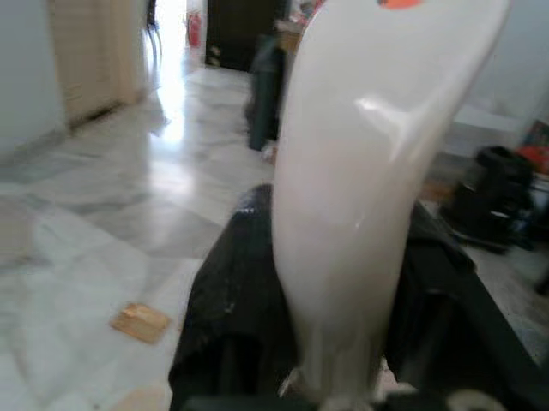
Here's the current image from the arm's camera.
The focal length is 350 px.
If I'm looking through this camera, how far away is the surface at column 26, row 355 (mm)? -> 832 mm.
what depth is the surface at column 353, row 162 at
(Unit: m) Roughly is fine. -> Somewhere near 0.08 m.
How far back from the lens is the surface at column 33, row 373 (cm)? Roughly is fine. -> Depth: 81 cm.
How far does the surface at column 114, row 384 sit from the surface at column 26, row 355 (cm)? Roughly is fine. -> About 23 cm, straight-line.
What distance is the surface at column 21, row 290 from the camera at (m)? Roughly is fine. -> That's 0.96 m.
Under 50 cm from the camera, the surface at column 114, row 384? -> Nope
